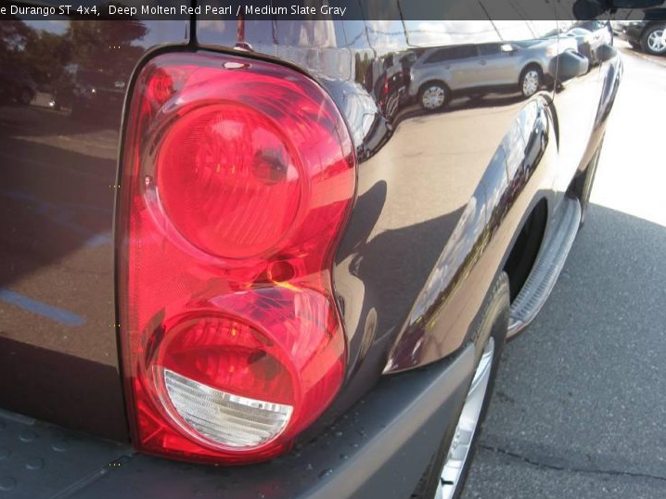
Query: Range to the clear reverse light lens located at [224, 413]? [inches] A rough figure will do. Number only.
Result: 46
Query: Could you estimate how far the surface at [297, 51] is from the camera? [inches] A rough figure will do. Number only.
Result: 43
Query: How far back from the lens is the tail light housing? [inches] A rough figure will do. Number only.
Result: 44
